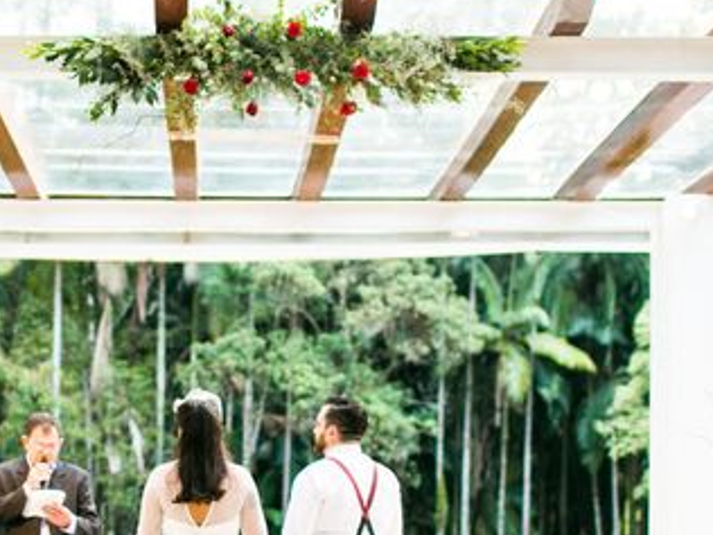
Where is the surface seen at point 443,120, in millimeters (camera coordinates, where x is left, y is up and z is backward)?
(-353, 599, -7791)

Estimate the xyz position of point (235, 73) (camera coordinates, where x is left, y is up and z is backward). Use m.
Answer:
(0.40, 0.64, -6.23)

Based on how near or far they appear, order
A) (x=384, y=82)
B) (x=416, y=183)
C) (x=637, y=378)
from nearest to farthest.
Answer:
(x=384, y=82) → (x=416, y=183) → (x=637, y=378)

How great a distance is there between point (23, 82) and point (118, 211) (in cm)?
239

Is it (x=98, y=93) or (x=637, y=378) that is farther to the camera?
(x=637, y=378)

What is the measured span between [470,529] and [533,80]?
17.0 metres

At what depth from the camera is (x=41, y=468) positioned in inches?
292

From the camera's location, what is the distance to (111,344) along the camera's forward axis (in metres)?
22.9

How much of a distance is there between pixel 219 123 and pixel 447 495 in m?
15.9

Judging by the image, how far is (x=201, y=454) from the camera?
22.1ft

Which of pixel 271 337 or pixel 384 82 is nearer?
pixel 384 82

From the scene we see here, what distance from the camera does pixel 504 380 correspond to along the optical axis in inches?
906

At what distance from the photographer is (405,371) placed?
23.4 meters

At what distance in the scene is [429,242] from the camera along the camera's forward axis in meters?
10.4

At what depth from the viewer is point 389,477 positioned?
686 cm

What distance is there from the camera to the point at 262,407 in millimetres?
22552

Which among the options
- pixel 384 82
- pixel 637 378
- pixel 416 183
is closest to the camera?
pixel 384 82

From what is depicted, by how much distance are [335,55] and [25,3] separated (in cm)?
107

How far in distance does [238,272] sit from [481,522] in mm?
4303

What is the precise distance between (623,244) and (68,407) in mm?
13247

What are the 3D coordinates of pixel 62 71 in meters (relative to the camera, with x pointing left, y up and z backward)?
(0.99, 0.66, -6.35)

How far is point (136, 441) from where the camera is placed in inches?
884

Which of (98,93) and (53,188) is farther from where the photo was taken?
(53,188)
